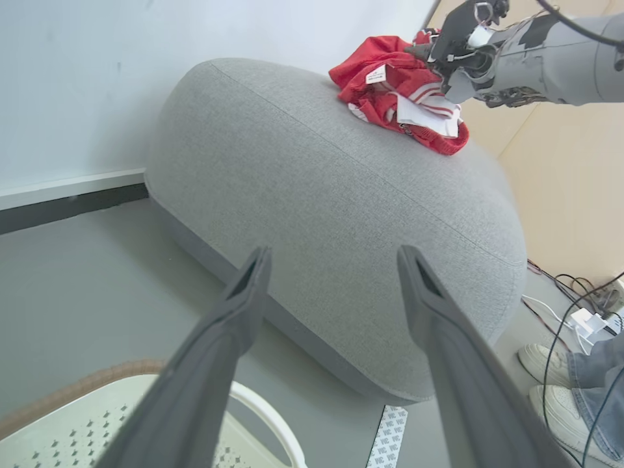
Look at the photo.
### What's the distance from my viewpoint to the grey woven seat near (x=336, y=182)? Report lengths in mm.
361 mm.

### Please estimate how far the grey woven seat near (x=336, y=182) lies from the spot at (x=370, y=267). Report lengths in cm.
10.4 cm.

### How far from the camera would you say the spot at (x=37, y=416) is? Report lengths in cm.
20.9 cm.

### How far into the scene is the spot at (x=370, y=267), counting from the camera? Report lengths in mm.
355 mm.

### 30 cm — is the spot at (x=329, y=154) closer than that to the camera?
No.

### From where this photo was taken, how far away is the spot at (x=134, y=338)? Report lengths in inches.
16.0 in.

